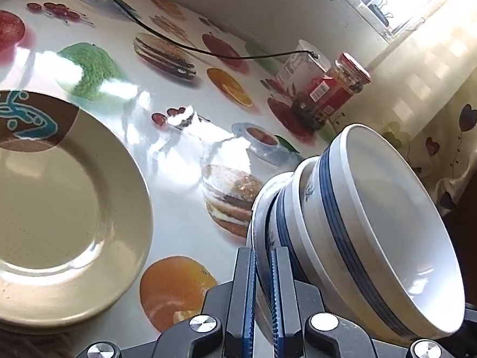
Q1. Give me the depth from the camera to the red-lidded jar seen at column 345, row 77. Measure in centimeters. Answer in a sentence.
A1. Looking through the camera, the red-lidded jar seen at column 345, row 77 is about 49.4 centimeters away.

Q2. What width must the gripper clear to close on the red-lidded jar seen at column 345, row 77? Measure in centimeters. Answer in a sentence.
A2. Width-wise, the red-lidded jar seen at column 345, row 77 comes in at 6.2 centimeters.

